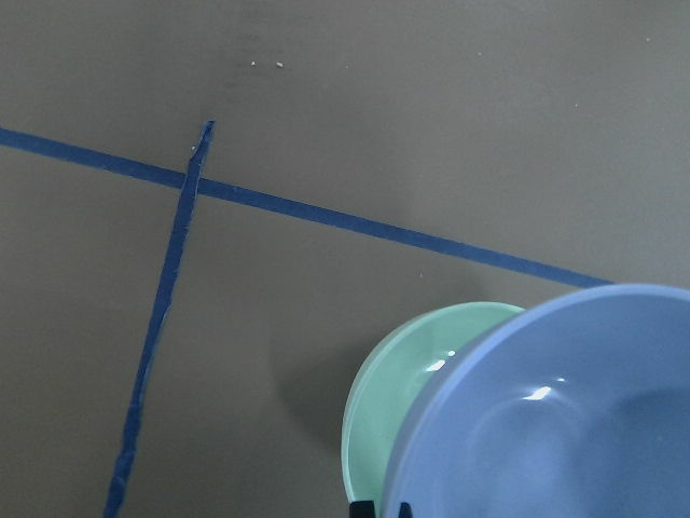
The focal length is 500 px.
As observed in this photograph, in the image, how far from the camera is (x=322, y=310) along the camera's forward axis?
31.7 cm

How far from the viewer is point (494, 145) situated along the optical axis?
1.105 feet

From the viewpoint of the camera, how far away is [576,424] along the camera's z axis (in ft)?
0.681

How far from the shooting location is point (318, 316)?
0.316m

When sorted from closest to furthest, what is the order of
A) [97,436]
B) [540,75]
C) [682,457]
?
[682,457], [97,436], [540,75]

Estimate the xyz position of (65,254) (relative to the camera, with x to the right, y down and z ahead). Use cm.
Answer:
(-16.3, -0.4, 29.1)

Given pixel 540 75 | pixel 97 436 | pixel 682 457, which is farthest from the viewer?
pixel 540 75

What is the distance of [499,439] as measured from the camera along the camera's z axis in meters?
0.205

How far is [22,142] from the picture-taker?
11.25 inches

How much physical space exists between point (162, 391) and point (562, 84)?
33.1cm

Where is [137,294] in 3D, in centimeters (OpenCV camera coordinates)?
(-12.3, 1.9, 29.7)

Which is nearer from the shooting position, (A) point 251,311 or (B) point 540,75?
(A) point 251,311

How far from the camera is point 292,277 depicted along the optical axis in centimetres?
31.3

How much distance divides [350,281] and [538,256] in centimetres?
13.3

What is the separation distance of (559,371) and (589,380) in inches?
0.52

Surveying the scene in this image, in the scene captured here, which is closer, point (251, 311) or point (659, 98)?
point (251, 311)

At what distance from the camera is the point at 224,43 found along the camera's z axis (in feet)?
0.999

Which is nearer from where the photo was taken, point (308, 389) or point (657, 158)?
point (308, 389)

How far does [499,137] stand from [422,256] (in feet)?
0.318

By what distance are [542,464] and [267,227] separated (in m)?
0.196

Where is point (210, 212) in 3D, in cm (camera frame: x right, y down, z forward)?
(-8.1, -3.0, 30.3)

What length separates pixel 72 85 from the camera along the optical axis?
290mm

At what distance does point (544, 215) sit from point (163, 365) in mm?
268
